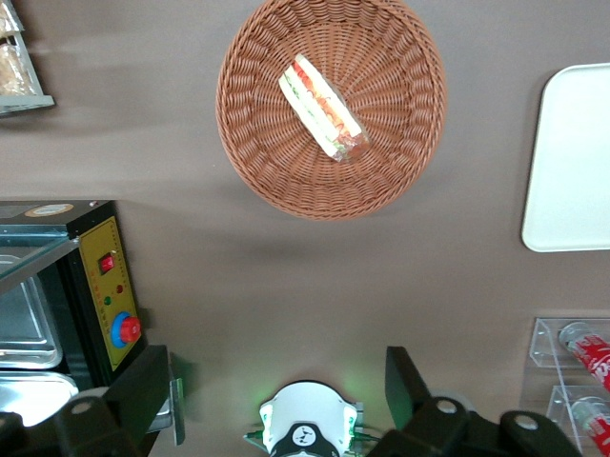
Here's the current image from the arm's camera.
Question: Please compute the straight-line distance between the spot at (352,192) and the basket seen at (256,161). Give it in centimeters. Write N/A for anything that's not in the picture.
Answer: 14.4

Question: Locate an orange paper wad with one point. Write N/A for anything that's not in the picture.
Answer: N/A

